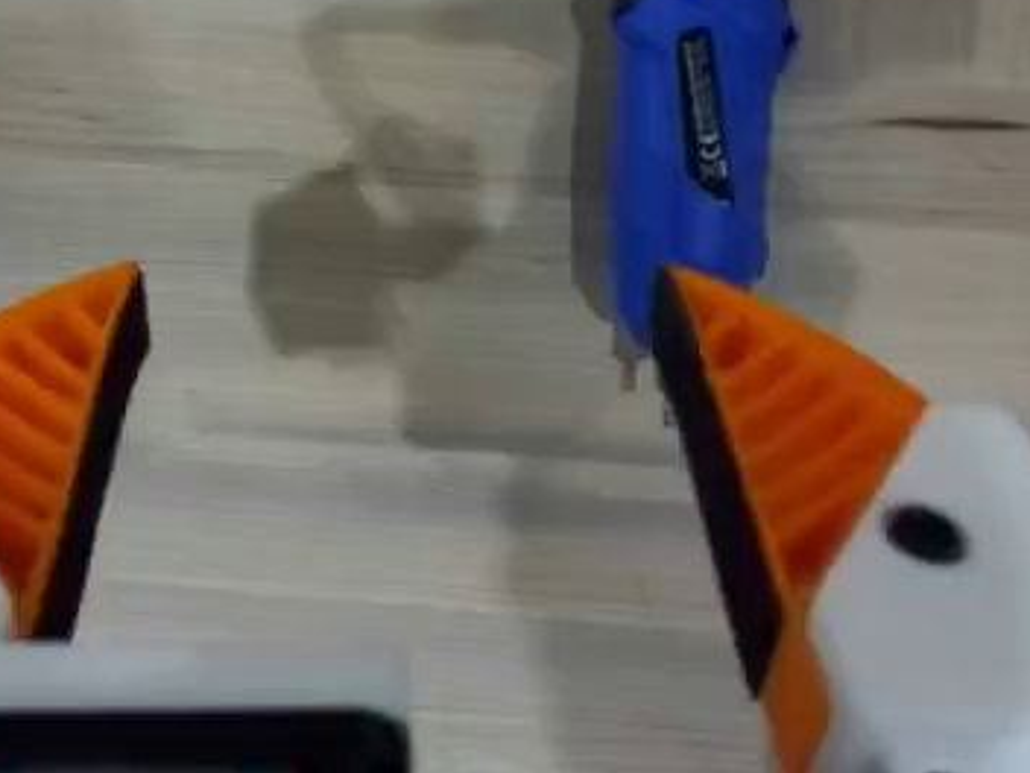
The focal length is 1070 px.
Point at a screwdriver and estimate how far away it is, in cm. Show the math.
Pixel: (700, 16)
Edge pixels: (606, 37), (793, 43)
Size in pixels = √((793 − 606)² + (43 − 37)²) = 187 px
Real size ≈ 5.5 cm
Depth = focal length × real size ÷ size in pixels = 1070 × 5.5 ÷ 187 = 31.5 cm
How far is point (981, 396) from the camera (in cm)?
36.4
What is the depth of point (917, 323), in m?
0.361
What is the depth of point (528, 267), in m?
0.359
